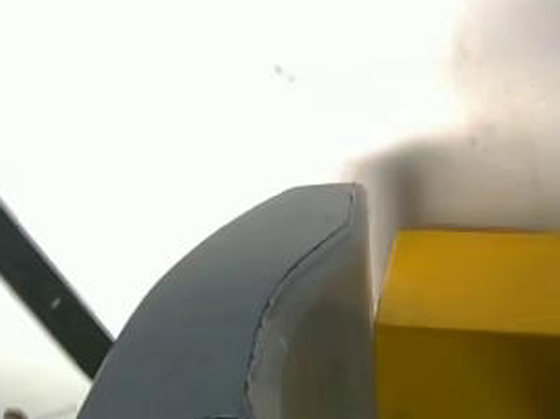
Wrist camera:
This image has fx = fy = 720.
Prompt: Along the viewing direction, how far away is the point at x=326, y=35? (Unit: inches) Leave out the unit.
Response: 6.3

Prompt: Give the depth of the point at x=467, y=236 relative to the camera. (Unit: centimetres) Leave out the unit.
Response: 15.9

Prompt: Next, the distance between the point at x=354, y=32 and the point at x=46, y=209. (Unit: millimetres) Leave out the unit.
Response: 101

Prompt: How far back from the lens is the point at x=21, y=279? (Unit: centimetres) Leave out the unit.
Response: 21.9

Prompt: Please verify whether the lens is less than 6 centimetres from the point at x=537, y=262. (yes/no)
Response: no

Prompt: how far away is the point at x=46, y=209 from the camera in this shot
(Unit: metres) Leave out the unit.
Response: 0.204

